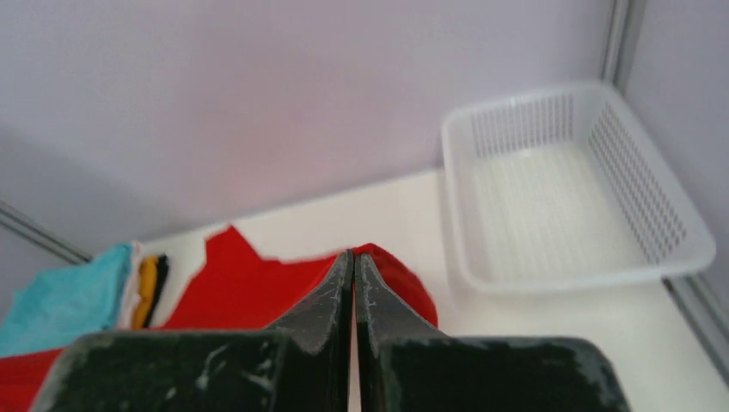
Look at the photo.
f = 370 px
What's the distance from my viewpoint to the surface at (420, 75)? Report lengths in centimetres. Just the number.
60.0

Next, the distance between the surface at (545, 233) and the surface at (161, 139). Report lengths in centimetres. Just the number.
67.8

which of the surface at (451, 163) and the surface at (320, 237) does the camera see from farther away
surface at (320, 237)

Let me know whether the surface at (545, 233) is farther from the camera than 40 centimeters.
yep

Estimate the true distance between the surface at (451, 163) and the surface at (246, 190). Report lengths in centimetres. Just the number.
44.4

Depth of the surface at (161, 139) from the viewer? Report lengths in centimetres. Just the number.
68.1

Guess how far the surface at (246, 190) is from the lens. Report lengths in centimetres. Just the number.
79.0

